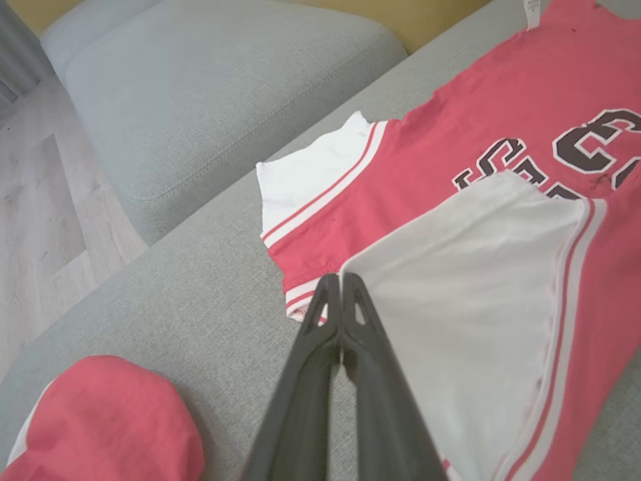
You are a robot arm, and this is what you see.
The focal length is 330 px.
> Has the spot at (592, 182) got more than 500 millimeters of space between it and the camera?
no
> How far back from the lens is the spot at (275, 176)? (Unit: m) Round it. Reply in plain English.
The distance from the camera to the spot at (275, 176) is 0.35 meters.
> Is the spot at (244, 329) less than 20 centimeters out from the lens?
no
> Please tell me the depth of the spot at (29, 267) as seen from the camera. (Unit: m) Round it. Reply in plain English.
From the lens, the spot at (29, 267) is about 1.12 meters away.
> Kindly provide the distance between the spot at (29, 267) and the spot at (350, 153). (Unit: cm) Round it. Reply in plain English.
The real-world distance between the spot at (29, 267) and the spot at (350, 153) is approximately 130 centimeters.
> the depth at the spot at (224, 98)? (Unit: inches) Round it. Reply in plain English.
The range from the camera to the spot at (224, 98) is 21 inches.
